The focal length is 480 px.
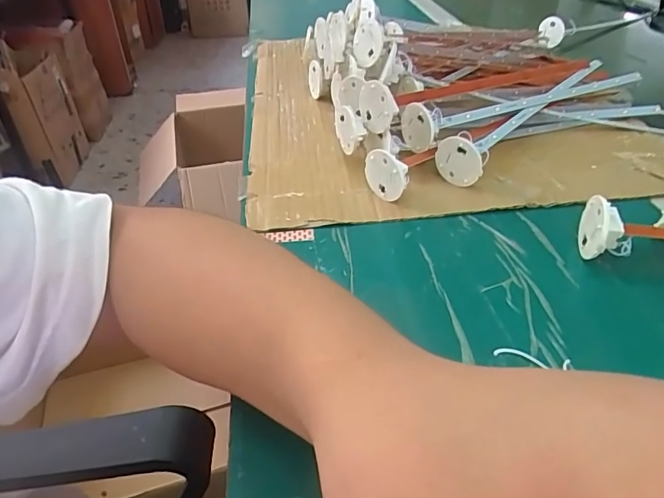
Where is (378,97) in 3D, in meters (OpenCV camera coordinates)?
(0.035, -0.115, 0.364)

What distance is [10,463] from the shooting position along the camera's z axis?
377 millimetres

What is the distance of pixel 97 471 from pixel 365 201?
11.66 inches

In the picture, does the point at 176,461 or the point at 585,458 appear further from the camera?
the point at 176,461

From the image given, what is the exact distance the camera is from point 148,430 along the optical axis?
392mm

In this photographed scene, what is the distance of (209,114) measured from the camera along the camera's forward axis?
5.829 feet

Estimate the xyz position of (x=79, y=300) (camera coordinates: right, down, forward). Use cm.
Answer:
(-12.4, 2.5, 23.5)

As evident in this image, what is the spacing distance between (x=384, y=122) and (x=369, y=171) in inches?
1.62

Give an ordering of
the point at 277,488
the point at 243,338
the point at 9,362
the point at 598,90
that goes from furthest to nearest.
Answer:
the point at 598,90 → the point at 9,362 → the point at 277,488 → the point at 243,338

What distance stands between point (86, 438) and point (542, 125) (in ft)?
1.590

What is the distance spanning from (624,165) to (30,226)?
16.78 inches

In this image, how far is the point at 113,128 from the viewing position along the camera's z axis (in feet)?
8.333

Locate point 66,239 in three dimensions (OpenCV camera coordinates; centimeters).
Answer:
(-12.7, -0.5, 22.9)

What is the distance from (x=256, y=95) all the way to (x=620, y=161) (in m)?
0.370

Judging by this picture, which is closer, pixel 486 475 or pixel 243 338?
pixel 486 475

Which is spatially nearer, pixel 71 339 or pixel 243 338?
pixel 243 338

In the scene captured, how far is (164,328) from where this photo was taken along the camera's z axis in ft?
0.716

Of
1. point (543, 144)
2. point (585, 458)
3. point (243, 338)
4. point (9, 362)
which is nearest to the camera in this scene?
point (585, 458)

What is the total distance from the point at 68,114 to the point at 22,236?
215.8 centimetres

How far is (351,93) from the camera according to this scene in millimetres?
412

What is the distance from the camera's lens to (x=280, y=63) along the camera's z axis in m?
0.614

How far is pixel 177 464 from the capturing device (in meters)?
0.385

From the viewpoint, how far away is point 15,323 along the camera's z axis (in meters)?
0.217
